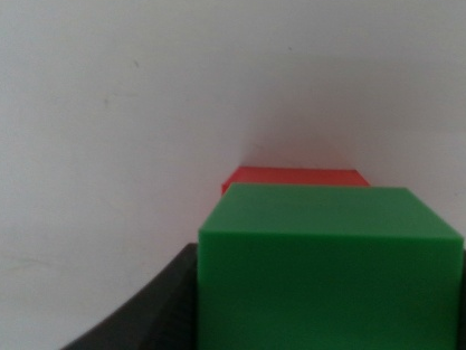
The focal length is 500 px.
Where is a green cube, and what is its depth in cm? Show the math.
Location: (331, 259)
Endpoints: (198, 266), (462, 266)
Size in the image = 462 - 198 = 264 px
Physical size ≈ 5.3 cm
Distance = focal length · physical size / size in the image = 500 · 5.3 / 264 = 10.0 cm
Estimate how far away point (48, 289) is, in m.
0.203
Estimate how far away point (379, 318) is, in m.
0.099
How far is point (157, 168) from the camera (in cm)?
20.1
